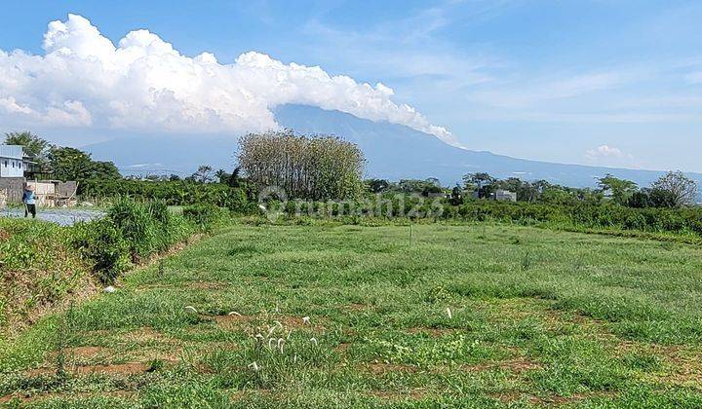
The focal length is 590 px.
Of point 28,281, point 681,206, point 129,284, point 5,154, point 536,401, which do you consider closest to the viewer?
point 536,401

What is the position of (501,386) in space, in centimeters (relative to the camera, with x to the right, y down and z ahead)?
(131, 158, 511)

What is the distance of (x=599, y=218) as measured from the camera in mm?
27203

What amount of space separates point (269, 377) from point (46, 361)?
243cm

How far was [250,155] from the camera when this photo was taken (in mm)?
38688

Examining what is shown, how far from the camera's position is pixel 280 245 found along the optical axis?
55.9 ft

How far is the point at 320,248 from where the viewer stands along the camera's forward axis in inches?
650

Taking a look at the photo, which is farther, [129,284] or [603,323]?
[129,284]

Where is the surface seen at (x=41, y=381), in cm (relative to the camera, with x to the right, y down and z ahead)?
(-264, 151, 501)

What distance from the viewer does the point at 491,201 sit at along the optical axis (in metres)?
37.1

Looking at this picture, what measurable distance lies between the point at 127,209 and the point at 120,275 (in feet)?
6.19

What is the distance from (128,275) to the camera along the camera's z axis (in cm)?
1124

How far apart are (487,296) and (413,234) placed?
13.4 m

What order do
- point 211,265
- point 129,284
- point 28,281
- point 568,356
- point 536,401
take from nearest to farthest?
1. point 536,401
2. point 568,356
3. point 28,281
4. point 129,284
5. point 211,265

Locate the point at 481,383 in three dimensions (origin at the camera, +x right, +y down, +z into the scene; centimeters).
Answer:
(114, 157, 517)

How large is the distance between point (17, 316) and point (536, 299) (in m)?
7.33

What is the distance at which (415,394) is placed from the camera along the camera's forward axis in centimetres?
495

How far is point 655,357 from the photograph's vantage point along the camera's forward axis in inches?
236

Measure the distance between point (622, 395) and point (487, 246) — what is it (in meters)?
12.6

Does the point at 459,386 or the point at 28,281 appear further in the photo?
the point at 28,281

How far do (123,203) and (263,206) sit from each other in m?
18.6

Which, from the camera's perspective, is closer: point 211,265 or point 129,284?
point 129,284

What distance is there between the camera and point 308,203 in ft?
103
